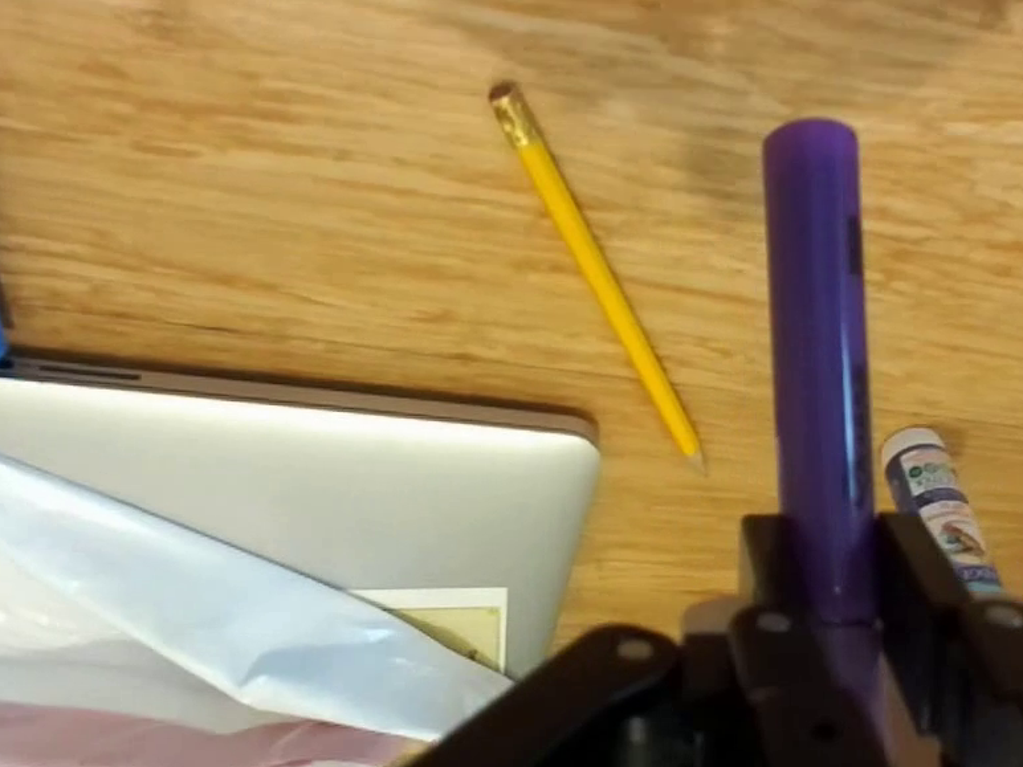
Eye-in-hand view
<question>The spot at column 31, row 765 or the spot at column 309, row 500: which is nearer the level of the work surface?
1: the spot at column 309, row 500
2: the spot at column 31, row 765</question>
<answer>1</answer>
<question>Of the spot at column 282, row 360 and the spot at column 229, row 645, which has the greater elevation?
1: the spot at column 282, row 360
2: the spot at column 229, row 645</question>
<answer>2</answer>
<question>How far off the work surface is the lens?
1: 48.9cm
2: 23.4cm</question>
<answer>2</answer>
